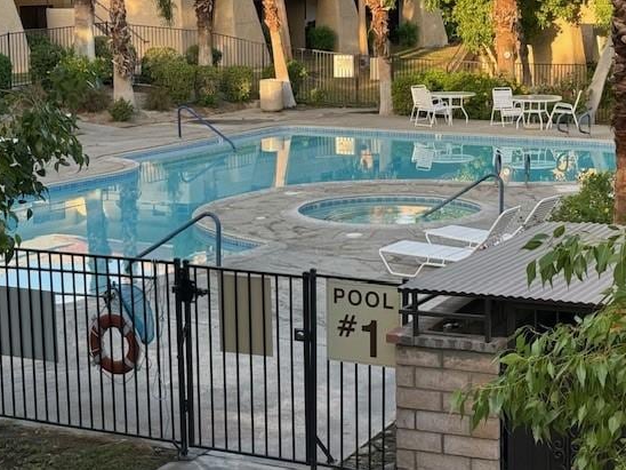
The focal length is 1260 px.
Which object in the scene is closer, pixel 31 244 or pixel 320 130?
pixel 31 244

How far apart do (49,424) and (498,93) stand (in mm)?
21001

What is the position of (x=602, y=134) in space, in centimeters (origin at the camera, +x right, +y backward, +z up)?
(636, -2767, 221)

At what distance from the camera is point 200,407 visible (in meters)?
9.57

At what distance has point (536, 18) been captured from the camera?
3382cm

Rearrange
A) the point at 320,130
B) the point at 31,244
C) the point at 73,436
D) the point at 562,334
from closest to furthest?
the point at 562,334 < the point at 73,436 < the point at 31,244 < the point at 320,130

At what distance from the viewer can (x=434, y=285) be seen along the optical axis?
281 inches

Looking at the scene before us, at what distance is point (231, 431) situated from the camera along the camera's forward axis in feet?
30.7

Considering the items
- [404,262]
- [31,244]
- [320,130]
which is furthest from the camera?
[320,130]

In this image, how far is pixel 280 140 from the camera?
29957 mm

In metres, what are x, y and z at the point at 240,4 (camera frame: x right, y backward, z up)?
(-2.42, -42.21, 7.69)

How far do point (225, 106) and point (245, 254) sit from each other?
18057 mm

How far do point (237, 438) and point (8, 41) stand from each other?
28.6 m

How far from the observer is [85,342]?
11800 mm

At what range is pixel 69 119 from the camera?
8450mm

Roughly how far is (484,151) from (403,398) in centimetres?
2029

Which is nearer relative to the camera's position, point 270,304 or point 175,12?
point 270,304

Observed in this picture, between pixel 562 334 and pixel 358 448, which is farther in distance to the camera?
pixel 358 448

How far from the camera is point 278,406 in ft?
30.0

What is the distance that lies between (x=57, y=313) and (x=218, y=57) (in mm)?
25561

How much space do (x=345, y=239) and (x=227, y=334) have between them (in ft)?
26.6

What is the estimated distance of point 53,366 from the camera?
1119 cm

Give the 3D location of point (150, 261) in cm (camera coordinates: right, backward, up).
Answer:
(-116, -901, -19)
